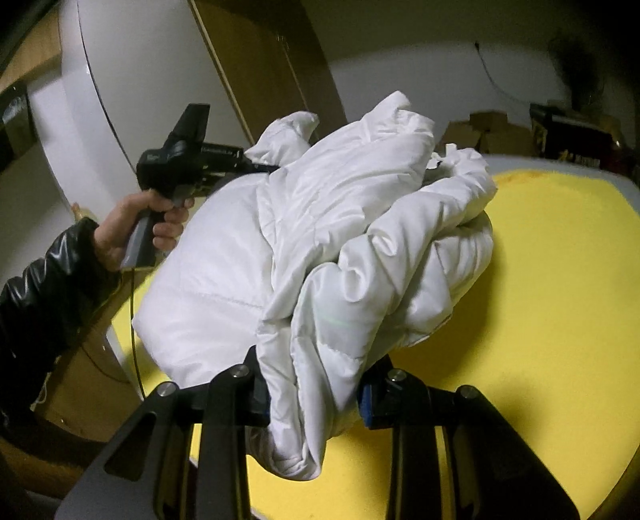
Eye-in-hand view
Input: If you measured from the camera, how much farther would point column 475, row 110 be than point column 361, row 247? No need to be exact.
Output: Depth difference is 993mm.
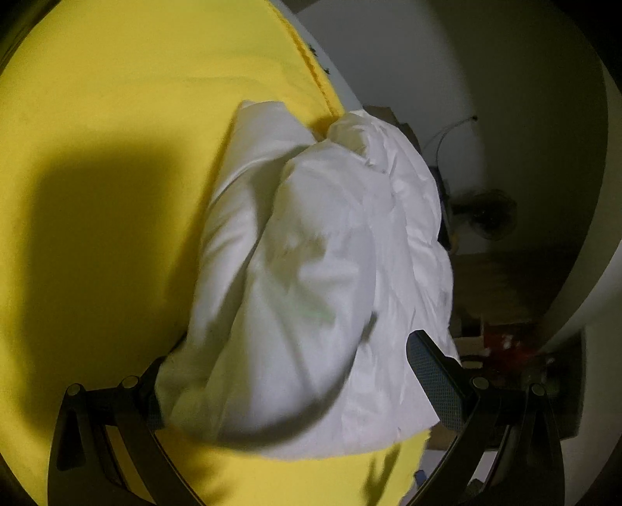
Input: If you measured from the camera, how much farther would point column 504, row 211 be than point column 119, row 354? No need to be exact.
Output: Depth difference is 1219mm.
